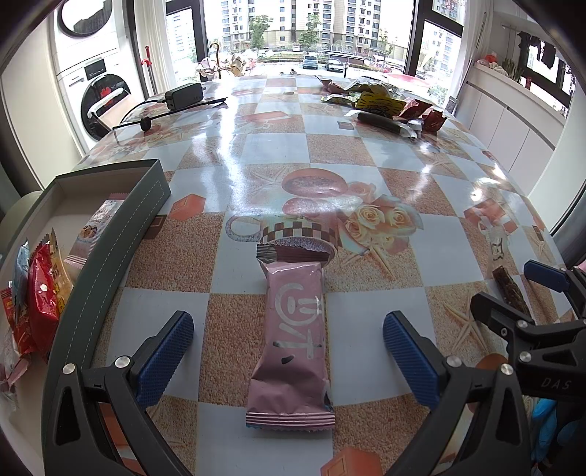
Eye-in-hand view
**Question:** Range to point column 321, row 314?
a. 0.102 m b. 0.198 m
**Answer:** a

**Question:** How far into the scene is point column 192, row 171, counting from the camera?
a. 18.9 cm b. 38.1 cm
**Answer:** a

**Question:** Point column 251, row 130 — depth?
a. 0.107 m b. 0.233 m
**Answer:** b

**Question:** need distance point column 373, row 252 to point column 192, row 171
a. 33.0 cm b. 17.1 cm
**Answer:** b

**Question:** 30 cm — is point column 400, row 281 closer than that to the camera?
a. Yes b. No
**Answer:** a

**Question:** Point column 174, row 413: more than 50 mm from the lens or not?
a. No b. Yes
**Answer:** b

